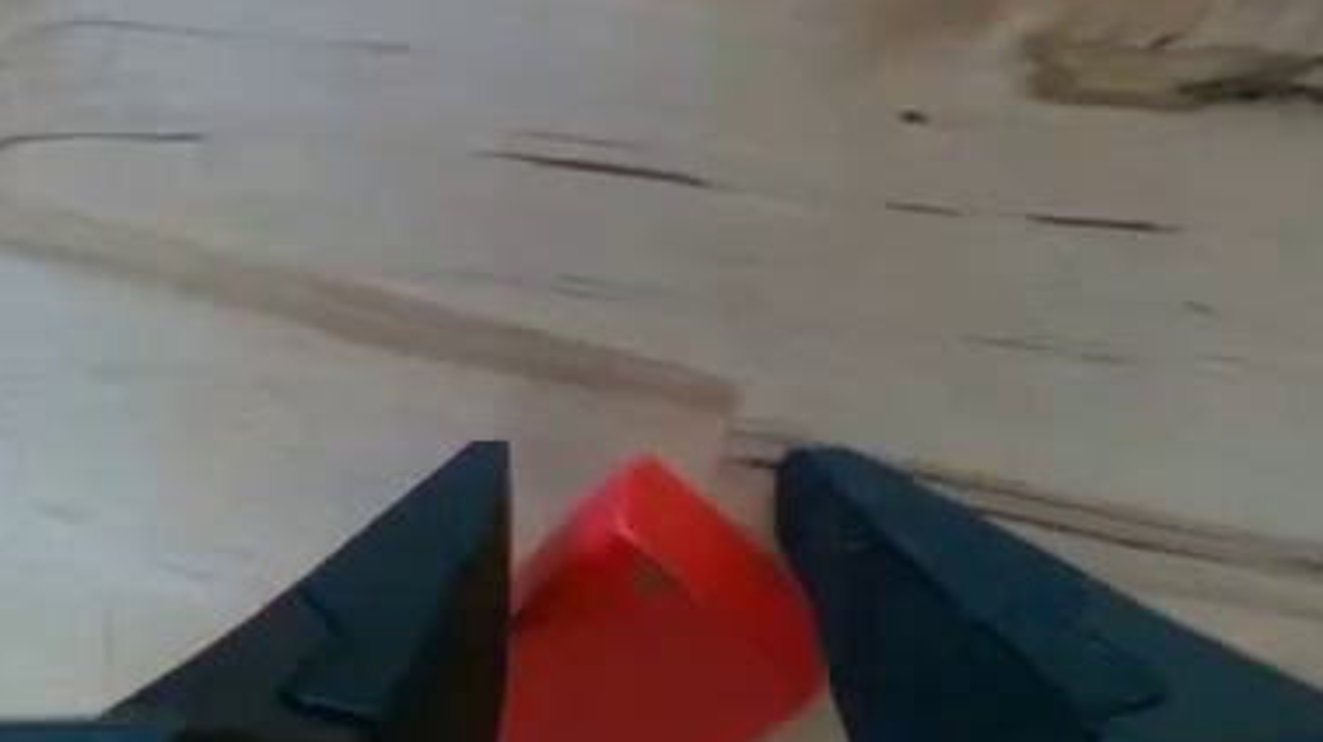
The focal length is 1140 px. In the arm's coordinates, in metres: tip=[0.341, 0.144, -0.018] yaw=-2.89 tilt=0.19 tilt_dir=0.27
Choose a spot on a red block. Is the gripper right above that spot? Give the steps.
Red block: at (638, 649)
Where the gripper would land: (682, 483)
Error right in the image: about -0.002 m
Error up in the image: about -0.008 m
Image right, in the arm's axes = (cos(yaw), sin(yaw)) = (cos(-2.89), sin(-2.89)) = (-0.969, -0.249)
Image up, in the arm's axes = (-sin(yaw), cos(yaw)) = (0.249, -0.969)
Move = error right * image right + error up * image up = -0.002 * (-0.969, -0.249) + (-0.008) * (0.249, -0.969) = (0.000, 0.008) m
New position = tip + move = (0.341, 0.144) + (0.000, 0.008) = (0.341, 0.152) m
Distance to move = sqrt(0.000^2 + 0.008^2) = 0.008 m
Lined up (within 0.02 m)? 0.008 < 0.02, so yes
